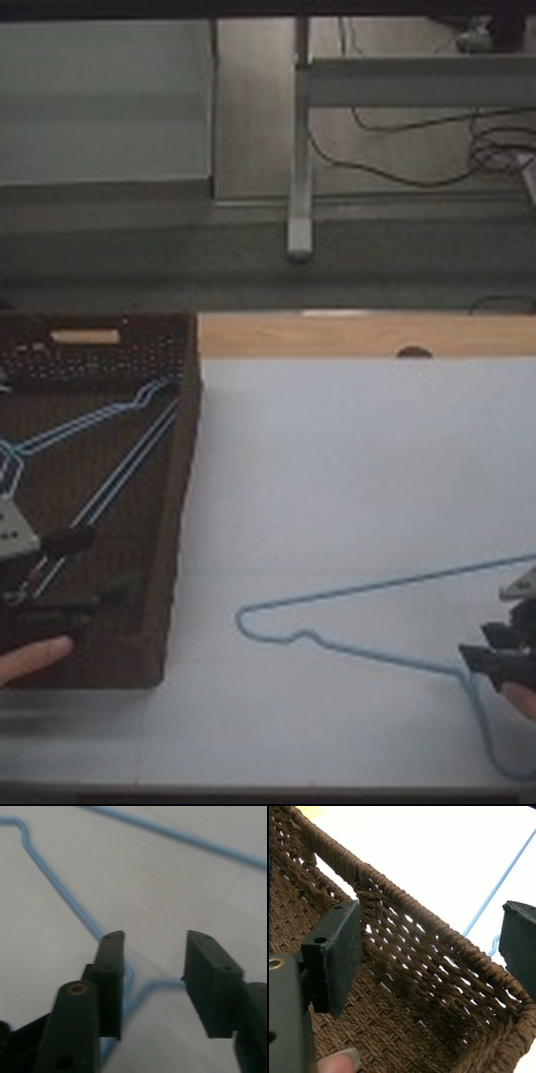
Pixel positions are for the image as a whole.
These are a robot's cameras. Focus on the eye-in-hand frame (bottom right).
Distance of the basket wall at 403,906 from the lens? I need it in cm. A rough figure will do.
Around 16 cm

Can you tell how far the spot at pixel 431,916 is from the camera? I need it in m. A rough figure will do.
Around 0.15 m

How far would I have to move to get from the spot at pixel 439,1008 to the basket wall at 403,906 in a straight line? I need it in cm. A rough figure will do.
Around 8 cm

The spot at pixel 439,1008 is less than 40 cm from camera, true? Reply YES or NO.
YES

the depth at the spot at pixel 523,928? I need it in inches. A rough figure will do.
Around 4 in

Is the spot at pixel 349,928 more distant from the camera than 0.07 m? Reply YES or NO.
YES

